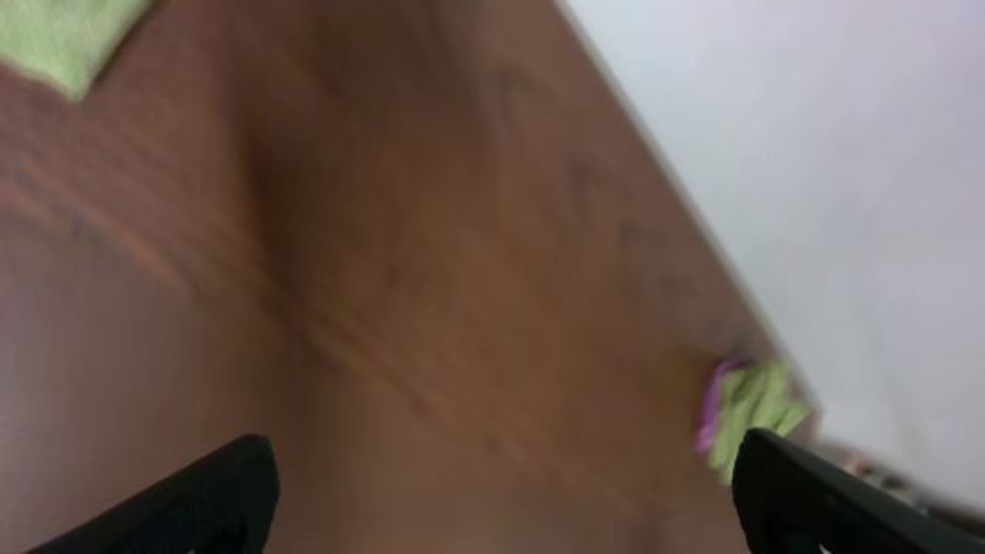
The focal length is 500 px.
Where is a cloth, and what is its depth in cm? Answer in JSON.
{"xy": [750, 394], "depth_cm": 63.8}
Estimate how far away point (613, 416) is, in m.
0.54
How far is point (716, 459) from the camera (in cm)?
66.6
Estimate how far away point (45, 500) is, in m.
0.23
